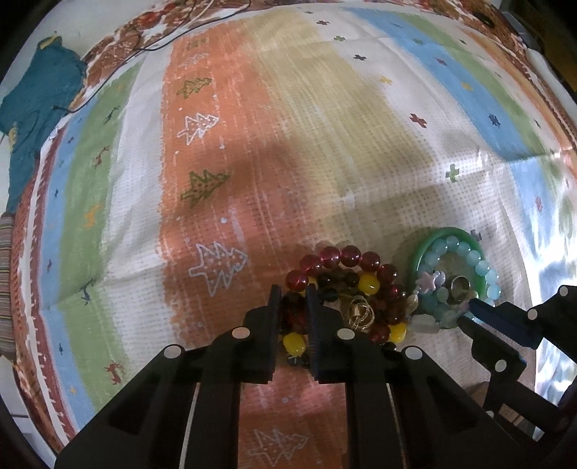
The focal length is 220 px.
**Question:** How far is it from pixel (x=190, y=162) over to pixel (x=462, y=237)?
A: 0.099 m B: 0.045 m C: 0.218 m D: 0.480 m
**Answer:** C

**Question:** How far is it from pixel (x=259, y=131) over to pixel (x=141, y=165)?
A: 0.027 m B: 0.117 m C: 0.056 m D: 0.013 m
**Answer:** B

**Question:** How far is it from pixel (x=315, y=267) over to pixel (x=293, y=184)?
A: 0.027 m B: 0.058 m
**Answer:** B

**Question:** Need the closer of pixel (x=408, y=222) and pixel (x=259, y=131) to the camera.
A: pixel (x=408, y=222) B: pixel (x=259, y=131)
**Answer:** A

